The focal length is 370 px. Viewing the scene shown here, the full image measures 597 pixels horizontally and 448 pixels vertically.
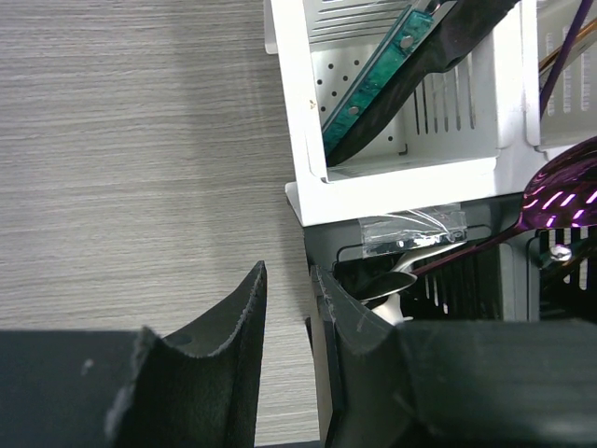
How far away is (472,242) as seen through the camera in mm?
162

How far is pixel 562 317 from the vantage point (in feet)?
0.768

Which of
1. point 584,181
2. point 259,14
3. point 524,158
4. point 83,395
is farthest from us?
point 259,14

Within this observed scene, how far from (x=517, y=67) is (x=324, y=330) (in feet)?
0.463

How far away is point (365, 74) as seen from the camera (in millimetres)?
189

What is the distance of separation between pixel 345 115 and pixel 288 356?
0.196 meters

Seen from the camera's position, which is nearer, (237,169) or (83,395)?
(83,395)

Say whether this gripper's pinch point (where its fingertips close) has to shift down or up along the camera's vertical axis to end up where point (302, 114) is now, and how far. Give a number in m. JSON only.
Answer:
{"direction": "up", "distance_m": 0.062}

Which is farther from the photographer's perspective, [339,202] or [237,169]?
[237,169]

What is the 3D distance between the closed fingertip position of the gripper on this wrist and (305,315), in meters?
0.156

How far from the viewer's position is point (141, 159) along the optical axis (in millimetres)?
263

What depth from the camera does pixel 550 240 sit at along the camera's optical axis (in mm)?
161

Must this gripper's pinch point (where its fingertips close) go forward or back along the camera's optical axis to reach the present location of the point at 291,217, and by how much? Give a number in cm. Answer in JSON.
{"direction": "forward", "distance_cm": 13.1}

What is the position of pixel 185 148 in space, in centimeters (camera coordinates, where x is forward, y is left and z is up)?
(26.4, 8.2, 5.6)

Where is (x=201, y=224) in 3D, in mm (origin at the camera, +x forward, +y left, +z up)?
(275, 74, 1)

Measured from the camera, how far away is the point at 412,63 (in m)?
0.176

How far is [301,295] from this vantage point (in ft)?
0.958

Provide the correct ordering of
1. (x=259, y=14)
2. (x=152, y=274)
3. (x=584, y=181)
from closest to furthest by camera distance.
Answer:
(x=584, y=181) < (x=259, y=14) < (x=152, y=274)

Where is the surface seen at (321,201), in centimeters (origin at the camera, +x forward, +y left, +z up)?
(15.1, -0.9, 1.0)

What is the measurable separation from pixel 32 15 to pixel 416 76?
25.1 cm

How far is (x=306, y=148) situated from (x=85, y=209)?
199mm

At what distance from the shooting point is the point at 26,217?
263mm

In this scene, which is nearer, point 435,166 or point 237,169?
point 435,166

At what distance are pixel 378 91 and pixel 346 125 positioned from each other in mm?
29

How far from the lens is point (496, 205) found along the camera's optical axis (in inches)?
6.17

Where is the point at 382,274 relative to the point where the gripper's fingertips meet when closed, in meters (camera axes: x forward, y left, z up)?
(0.018, -0.042, -0.004)

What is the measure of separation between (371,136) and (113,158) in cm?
18.1
